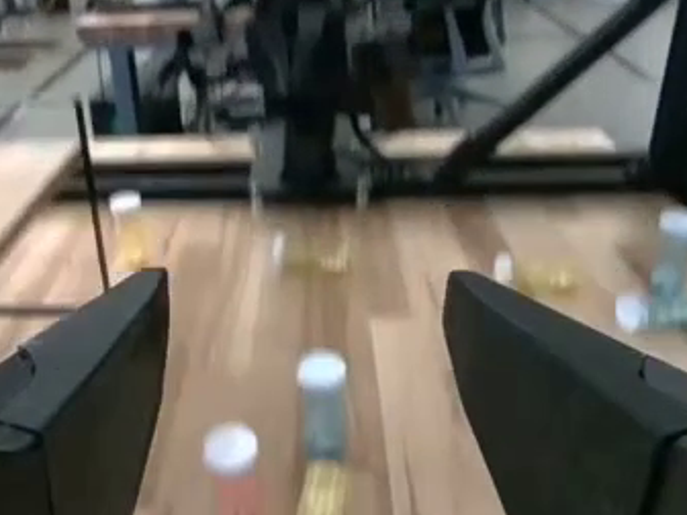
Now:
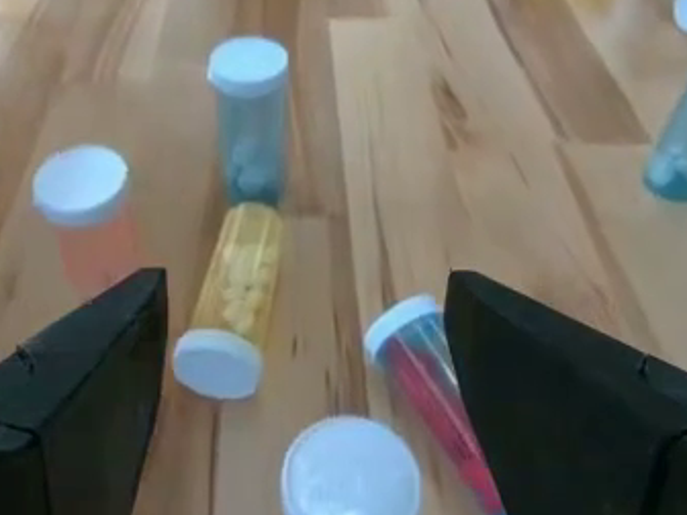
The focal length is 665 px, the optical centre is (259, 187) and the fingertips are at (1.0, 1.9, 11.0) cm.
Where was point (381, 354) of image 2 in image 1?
out of view
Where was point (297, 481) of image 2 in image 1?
out of view
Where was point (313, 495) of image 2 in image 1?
out of view
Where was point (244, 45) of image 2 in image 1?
[320, 359]
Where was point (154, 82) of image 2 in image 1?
[251, 366]
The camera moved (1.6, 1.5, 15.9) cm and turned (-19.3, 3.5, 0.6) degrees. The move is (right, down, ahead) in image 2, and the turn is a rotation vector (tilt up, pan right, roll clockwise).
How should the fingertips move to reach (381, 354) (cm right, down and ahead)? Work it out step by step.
In image 1: out of view, so can't triangulate
Depth by eye: about 19.4 cm
Right of the camera = (x - centre x) * depth / focal length = (381 - 259) * 19.4 / 665 = 3.6 cm
Down from the camera = (y - centre y) * depth / focal length = (354 - 187) * 19.4 / 665 = 4.9 cm
From the fingertips = (right, down, depth) - fingertips = (3.6, 4.9, 19.4) - (1.0, 1.9, 11.0) = (2.6, 3.0, 8.4) cm
Would closing now pinch that exact spot? no
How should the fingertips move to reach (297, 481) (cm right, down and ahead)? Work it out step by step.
In image 1: out of view, so can't triangulate
Depth by eye: about 12.3 cm
Right of the camera = (x - centre x) * depth / focal length = (297 - 259) * 12.3 / 665 = 0.7 cm
Down from the camera = (y - centre y) * depth / focal length = (481 - 187) * 12.3 / 665 = 5.4 cm
From the fingertips = (right, down, depth) - fingertips = (0.7, 5.4, 12.3) - (1.0, 1.9, 11.0) = (-0.3, 3.5, 1.3) cm
Would closing now pinch that exact spot? no
